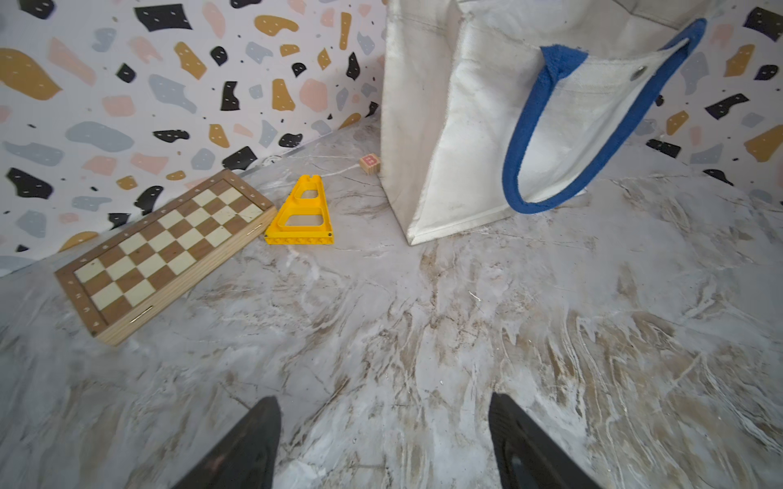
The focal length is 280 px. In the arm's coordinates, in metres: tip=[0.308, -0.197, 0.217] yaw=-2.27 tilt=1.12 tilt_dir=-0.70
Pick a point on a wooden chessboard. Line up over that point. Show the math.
Wooden chessboard: pixel (123, 280)
Where the gripper would land: (383, 452)
Error right in the image ≈ -0.309 m
Error up in the image ≈ 0.156 m
Image right, in the arm's axes = (cos(yaw), sin(yaw)) = (cos(-2.27), sin(-2.27)) = (-0.644, -0.765)
Image up, in the arm's axes = (-sin(yaw), cos(yaw)) = (0.765, -0.644)
Move = error right × image right + error up × image up = -0.309 × (-0.644, -0.765) + 0.156 × (0.765, -0.644) = (0.318, 0.136) m
New position = tip + move = (0.308, -0.197) + (0.318, 0.136) = (0.626, -0.061) m
Length of the move = √(0.318² + 0.136²) = 0.346 m
Lined up before the move (within 0.02 m)? 0.346 ≥ 0.02, so no
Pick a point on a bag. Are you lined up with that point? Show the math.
Bag: pixel (477, 161)
Where the gripper would land: (383, 452)
Error right in the image ≈ 0.102 m
Error up in the image ≈ 0.248 m
Image right, in the arm's axes = (cos(yaw), sin(yaw)) = (cos(-2.27), sin(-2.27)) = (-0.644, -0.765)
Image up, in the arm's axes = (-sin(yaw), cos(yaw)) = (0.765, -0.644)
Move = error right × image right + error up × image up = 0.102 × (-0.644, -0.765) + 0.248 × (0.765, -0.644) = (0.124, -0.238) m
New position = tip + move = (0.308, -0.197) + (0.124, -0.238) = (0.432, -0.435) m
Length of the move = √(0.124² + (-0.238)²) = 0.268 m
Lined up (within 0.02 m)? 0.268 ≥ 0.02, so no
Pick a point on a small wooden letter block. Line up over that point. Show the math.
Small wooden letter block: pixel (371, 161)
Where the gripper would land: (383, 452)
Error right in the image ≈ -0.026 m
Error up in the image ≈ 0.386 m
Image right, in the arm's axes = (cos(yaw), sin(yaw)) = (cos(-2.27), sin(-2.27)) = (-0.644, -0.765)
Image up, in the arm's axes = (-sin(yaw), cos(yaw)) = (0.765, -0.644)
Move = error right × image right + error up × image up = -0.026 × (-0.644, -0.765) + 0.386 × (0.765, -0.644) = (0.312, -0.229) m
New position = tip + move = (0.308, -0.197) + (0.312, -0.229) = (0.620, -0.426) m
Length of the move = √(0.312² + (-0.229)²) = 0.387 m
Lined up before the move (within 0.02 m)? 0.387 ≥ 0.02, so no
